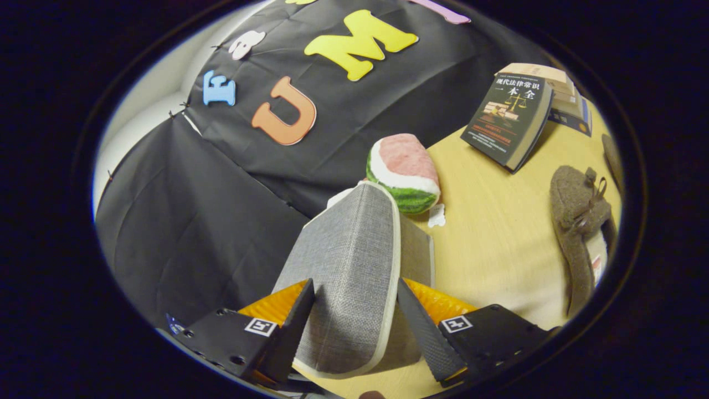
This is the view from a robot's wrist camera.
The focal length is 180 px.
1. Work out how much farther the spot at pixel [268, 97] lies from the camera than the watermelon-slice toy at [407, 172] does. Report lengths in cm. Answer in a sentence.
Relative to the watermelon-slice toy at [407, 172], the spot at pixel [268, 97] is further back by 27.1 cm.
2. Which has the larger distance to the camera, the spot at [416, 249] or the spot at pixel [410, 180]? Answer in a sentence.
Depth comparison of the spot at [416, 249] and the spot at pixel [410, 180]: the farther is the spot at pixel [410, 180].
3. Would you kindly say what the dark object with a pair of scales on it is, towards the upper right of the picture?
A book with Chinese writing
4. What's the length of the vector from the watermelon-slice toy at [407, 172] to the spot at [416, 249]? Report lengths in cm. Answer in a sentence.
The Euclidean distance from the watermelon-slice toy at [407, 172] to the spot at [416, 249] measures 17.4 cm.
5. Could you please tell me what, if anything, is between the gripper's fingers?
A grey fabric-covered, box-like object is between the gripper's fingers.
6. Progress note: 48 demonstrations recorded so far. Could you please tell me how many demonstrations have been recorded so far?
So far, 48 demonstrations have been recorded.
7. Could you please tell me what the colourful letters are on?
The black fabric
